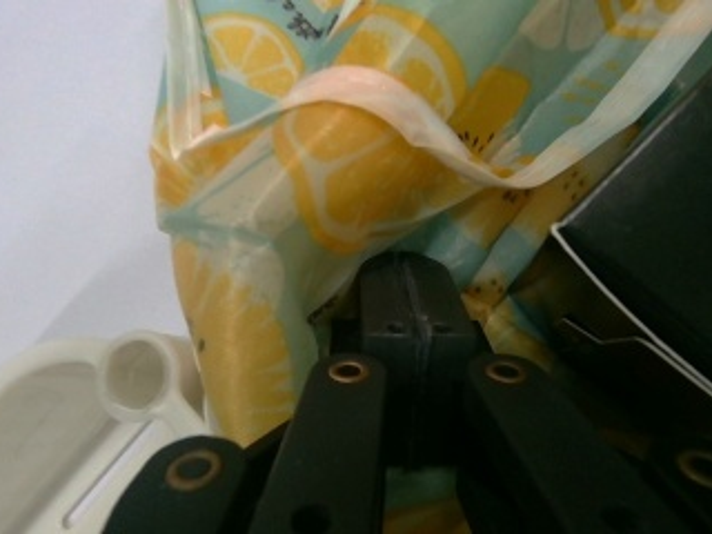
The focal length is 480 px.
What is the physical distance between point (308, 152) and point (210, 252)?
0.022 m

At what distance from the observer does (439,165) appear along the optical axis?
8.2 cm

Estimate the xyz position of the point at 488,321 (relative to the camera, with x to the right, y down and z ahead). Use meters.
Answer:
(0.027, 0.011, 0.100)

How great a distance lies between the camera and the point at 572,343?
90mm

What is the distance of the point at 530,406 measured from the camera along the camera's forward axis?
0.214ft

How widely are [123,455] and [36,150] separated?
9.9 cm

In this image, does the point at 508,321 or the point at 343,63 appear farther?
the point at 508,321

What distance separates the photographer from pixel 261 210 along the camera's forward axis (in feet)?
0.245

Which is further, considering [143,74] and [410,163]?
[143,74]

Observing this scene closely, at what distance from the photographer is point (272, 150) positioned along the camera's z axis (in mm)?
76

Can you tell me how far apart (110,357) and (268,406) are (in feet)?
0.109

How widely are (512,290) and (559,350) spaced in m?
0.015

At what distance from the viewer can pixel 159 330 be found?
0.423 feet

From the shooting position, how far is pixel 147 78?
0.147 meters

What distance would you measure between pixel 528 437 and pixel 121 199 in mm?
128

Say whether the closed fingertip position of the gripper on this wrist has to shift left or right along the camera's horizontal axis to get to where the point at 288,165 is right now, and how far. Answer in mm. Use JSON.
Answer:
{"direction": "left", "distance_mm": 19}

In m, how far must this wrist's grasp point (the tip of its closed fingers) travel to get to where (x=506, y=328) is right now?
0.027

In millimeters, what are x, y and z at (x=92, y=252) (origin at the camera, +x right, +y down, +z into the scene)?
(-77, -4, 138)

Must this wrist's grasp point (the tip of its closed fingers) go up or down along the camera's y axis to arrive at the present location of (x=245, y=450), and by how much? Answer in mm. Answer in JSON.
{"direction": "down", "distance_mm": 18}

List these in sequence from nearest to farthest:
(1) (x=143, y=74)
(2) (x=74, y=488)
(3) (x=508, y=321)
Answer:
(3) (x=508, y=321) < (2) (x=74, y=488) < (1) (x=143, y=74)

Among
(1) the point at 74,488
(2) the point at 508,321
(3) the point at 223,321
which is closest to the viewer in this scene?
(3) the point at 223,321

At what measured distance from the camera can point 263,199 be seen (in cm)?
7.5

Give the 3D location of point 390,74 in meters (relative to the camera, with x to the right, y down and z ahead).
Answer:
(0.006, -0.035, 0.087)

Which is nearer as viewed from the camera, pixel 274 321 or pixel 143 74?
pixel 274 321

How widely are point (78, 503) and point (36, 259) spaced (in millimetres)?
71

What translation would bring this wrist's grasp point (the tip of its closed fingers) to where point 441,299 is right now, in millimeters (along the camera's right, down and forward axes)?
(7, -2, -26)

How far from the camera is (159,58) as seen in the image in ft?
0.485
